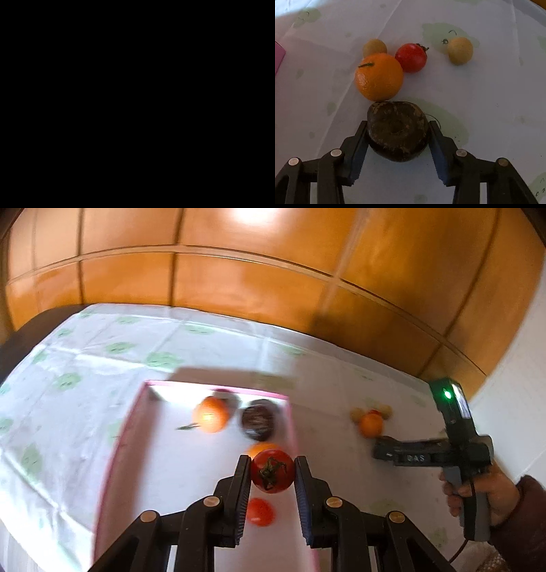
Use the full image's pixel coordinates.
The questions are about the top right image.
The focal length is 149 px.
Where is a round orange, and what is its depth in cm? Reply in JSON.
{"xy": [378, 76], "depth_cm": 10.7}
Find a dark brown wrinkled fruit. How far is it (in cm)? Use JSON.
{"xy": [397, 130], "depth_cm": 9.6}
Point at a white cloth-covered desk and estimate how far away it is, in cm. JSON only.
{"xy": [497, 85], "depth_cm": 12.9}
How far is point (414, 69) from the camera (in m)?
0.13
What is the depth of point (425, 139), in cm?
9.5
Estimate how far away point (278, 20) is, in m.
0.20
